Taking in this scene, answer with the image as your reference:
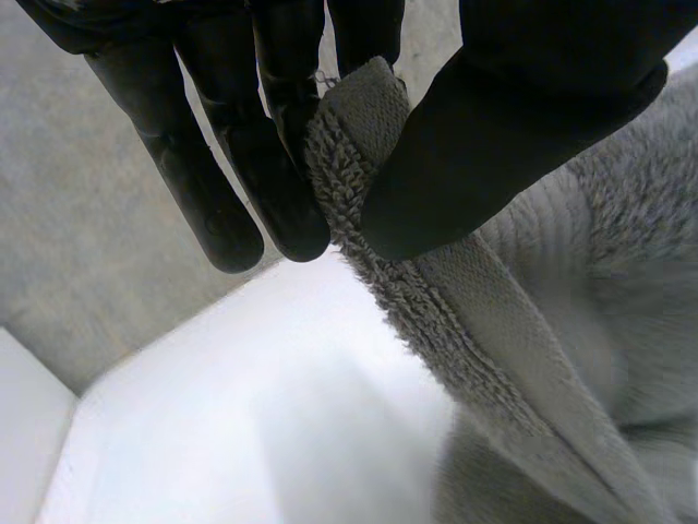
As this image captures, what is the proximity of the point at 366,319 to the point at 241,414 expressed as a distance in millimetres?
157

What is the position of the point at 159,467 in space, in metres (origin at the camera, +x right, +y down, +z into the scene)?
(-0.179, 0.190, 0.399)

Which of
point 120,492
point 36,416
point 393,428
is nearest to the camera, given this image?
point 393,428

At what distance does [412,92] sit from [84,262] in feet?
1.808

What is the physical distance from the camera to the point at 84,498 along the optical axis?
0.411m

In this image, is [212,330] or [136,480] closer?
[136,480]

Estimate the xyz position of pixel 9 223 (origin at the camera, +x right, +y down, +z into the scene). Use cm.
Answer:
(-43.2, -5.4, 53.8)

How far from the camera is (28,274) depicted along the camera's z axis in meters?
0.561

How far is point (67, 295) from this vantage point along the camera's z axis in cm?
58.4

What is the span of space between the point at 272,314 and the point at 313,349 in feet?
0.392

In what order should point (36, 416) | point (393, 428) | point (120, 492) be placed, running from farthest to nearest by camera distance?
point (36, 416) > point (120, 492) > point (393, 428)

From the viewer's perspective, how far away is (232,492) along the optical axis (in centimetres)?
33.6

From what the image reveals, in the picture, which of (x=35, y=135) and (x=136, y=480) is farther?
(x=35, y=135)

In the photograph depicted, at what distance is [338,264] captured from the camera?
57.9cm

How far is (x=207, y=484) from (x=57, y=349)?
38.4 cm

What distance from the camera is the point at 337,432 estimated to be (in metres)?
0.338

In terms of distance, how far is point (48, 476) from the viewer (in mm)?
462

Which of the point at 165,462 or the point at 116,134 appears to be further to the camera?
the point at 116,134

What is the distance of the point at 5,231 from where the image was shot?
54.0 cm

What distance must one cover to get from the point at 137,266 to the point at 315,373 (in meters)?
0.346

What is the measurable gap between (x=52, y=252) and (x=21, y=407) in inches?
7.71

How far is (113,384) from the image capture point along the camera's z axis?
1.917 ft

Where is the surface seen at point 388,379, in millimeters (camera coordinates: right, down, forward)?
(33, 98, 369)
